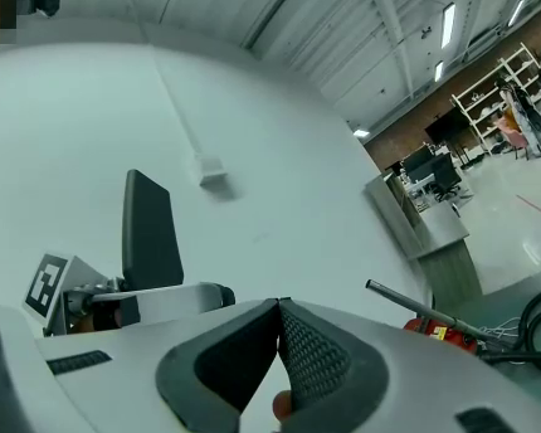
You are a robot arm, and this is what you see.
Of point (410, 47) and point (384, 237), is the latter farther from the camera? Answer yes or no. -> No.
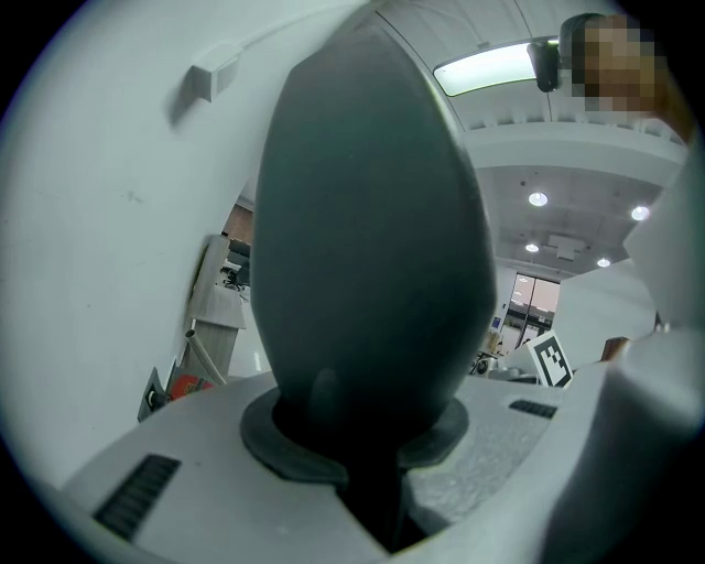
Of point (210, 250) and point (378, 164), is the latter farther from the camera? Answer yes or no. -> No.
